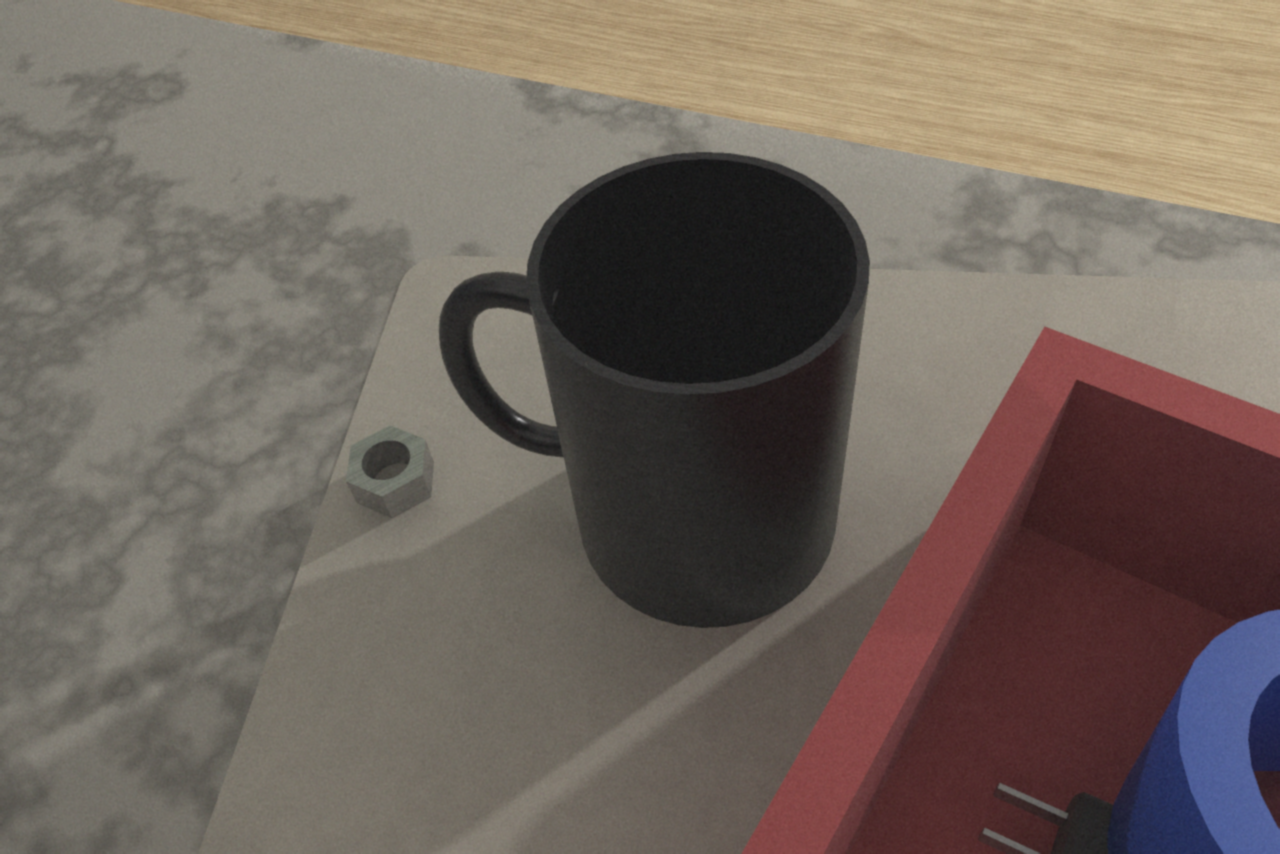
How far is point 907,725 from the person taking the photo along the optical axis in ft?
0.90

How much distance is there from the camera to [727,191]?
0.30 meters

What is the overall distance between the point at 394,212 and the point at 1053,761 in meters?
0.33

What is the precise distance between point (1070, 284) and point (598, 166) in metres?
0.20

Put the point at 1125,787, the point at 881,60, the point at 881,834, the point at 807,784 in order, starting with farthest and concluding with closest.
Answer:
the point at 881,60 > the point at 881,834 > the point at 1125,787 > the point at 807,784

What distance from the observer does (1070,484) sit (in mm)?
314

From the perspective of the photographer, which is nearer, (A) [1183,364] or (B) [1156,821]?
(B) [1156,821]

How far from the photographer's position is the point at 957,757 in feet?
0.98

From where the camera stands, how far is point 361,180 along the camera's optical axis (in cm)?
47.5

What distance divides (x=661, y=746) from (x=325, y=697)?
103 millimetres

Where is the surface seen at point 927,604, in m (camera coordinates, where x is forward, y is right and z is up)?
(0.247, 0.066, -0.041)

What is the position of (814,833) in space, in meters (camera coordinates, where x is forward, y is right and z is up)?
(0.218, 0.035, -0.082)

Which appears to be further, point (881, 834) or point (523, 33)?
point (523, 33)

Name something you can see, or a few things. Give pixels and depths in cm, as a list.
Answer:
- nut (383, 456): 37.2 cm

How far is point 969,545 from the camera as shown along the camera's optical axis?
0.26 metres

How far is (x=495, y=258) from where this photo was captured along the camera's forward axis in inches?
17.22

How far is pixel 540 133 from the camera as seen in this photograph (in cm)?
48.6

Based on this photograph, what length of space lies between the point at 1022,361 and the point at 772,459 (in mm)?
161
